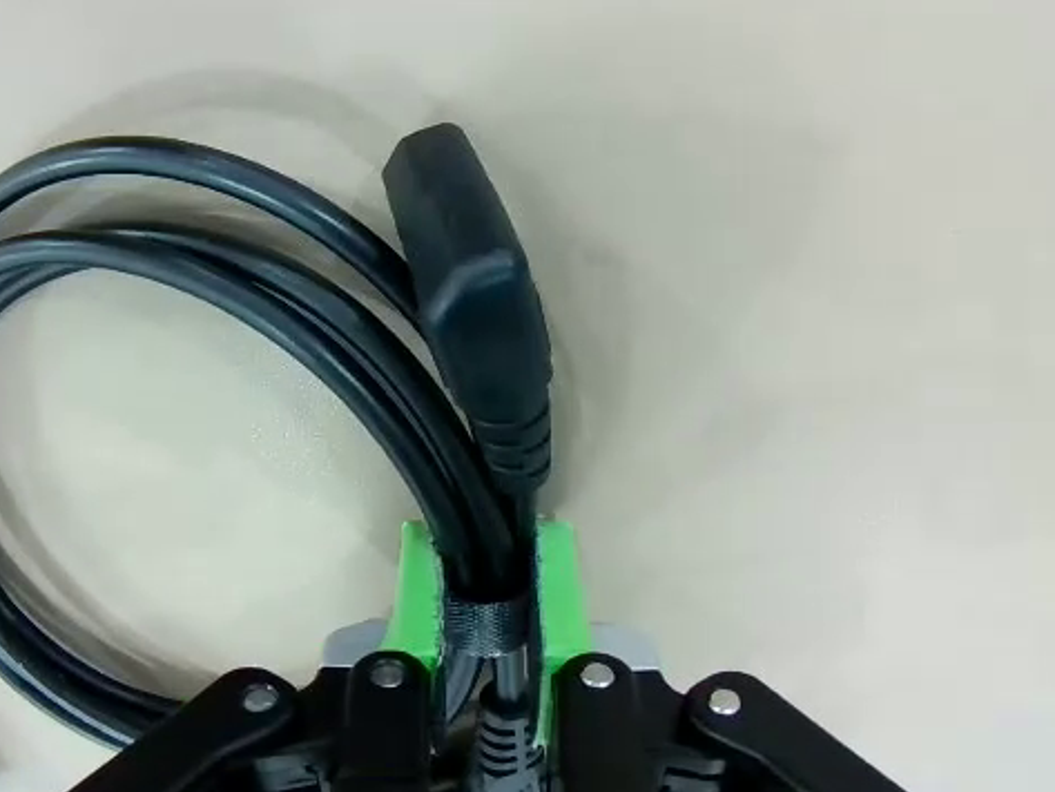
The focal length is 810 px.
Prompt: Find the true width of the black plug.
[A] 0.016 m
[B] 0.028 m
Response: A

Prompt: Please tell me the depth of the black plug as seen from the camera.
[A] 0.159 m
[B] 0.243 m
[C] 0.104 m
Response: C

Prompt: The black plug, length end to end?
[A] 0.006 m
[B] 0.060 m
[C] 0.013 m
[D] 0.028 m
Response: B

